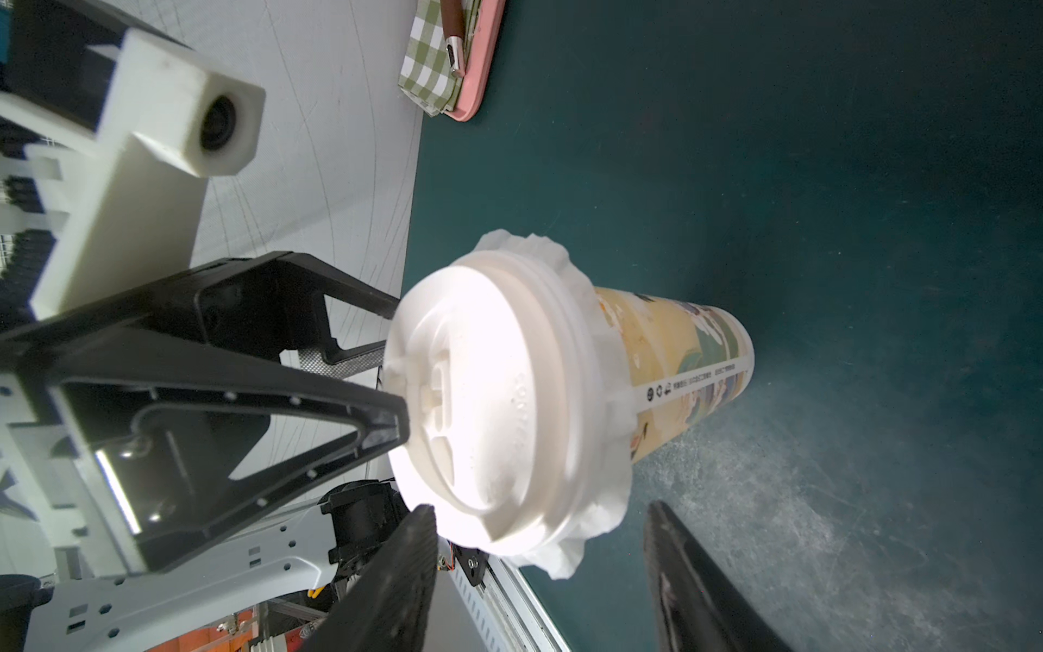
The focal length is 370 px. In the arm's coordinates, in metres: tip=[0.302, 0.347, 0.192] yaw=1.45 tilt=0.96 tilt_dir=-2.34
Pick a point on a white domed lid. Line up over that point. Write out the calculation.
White domed lid: pixel (497, 407)
Spot straight below the gripper: (532, 528)
Error right in the picture ≈ -0.011 m
Error up in the picture ≈ 0.029 m
Picture right, in the arm's axes = (cos(yaw), sin(yaw)) = (cos(1.45), sin(1.45)) = (0.121, 0.993)
Picture up, in the arm's axes = (-sin(yaw), cos(yaw)) = (-0.993, 0.121)
Move = error right × picture right + error up × picture up = -0.011 × (0.121, 0.993) + 0.029 × (-0.993, 0.121) = (-0.030, -0.007) m
Target = tip + move = (0.302, 0.347) + (-0.030, -0.007) = (0.272, 0.340) m
Distance to move = √((-0.030)² + (-0.007)²) = 0.031 m
Lined up to begin with (within 0.02 m)? 0.031 ≥ 0.02, so no
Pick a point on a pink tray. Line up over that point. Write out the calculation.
Pink tray: pixel (480, 73)
Spot straight below the gripper: (532, 528)
Error right in the picture ≈ -0.261 m
Error up in the picture ≈ 0.328 m
Picture right, in the arm's axes = (cos(yaw), sin(yaw)) = (cos(1.45), sin(1.45)) = (0.121, 0.993)
Picture up, in the arm's axes = (-sin(yaw), cos(yaw)) = (-0.993, 0.121)
Move = error right × picture right + error up × picture up = -0.261 × (0.121, 0.993) + 0.328 × (-0.993, 0.121) = (-0.357, -0.219) m
Target = tip + move = (0.302, 0.347) + (-0.357, -0.219) = (-0.055, 0.128) m
Distance to move = √((-0.357)² + (-0.219)²) = 0.419 m
Lined up to begin with (within 0.02 m)? 0.419 ≥ 0.02, so no
